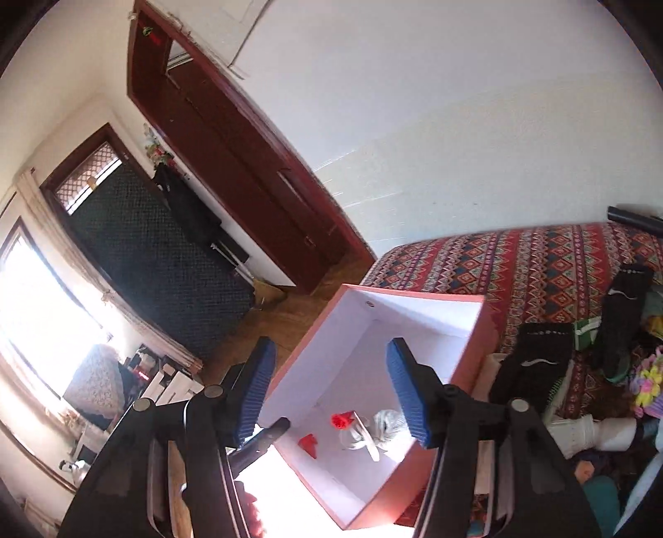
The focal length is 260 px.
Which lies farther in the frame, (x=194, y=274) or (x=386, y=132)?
(x=194, y=274)

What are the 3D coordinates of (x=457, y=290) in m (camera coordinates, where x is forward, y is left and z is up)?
(0.468, -0.258, -0.033)

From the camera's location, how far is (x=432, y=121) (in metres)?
0.447

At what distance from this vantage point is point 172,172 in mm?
1522

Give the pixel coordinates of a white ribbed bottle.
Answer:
(596, 432)

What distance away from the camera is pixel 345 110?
1.790 feet

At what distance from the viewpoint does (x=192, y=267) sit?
6.704ft

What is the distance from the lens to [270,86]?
59.1 cm

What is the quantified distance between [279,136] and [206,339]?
1.997 metres

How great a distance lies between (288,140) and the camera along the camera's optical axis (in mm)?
732

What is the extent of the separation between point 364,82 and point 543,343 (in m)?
0.614

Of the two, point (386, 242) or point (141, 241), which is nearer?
point (386, 242)

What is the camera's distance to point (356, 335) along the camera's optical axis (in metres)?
0.546

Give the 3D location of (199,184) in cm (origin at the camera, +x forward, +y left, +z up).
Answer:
(146.3, 86.4, 59.3)

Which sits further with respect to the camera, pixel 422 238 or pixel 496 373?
pixel 422 238

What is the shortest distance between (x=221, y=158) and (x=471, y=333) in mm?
1721

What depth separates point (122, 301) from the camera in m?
1.594

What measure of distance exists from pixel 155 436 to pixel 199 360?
244.2 centimetres
